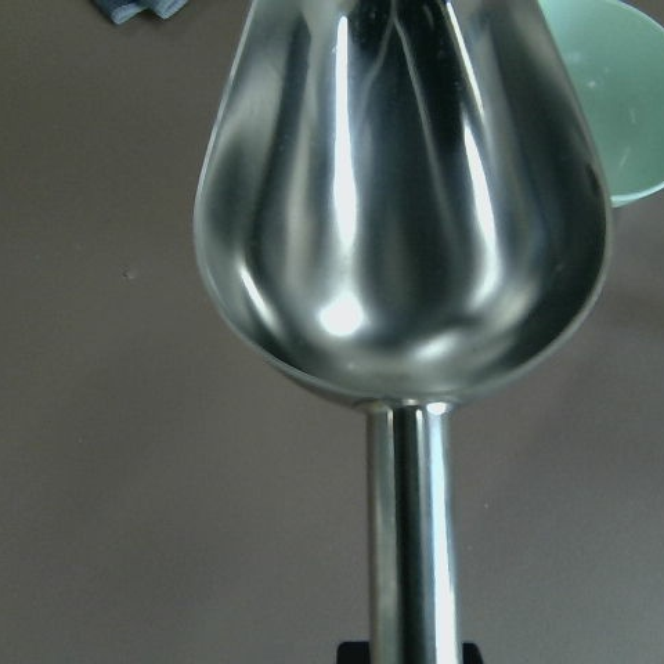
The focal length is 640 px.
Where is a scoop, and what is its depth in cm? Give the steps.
Location: (401, 206)
Opposite edges: (237, 332), (569, 332)
Span in pixels = 569 - 237 = 332 px
Actual span ≈ 6.3 cm
Depth = focal length * actual span / span in pixels = 640 * 6.3 / 332 = 12.1 cm
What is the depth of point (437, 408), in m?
0.10
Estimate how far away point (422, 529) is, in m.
0.10
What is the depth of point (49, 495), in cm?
33.7
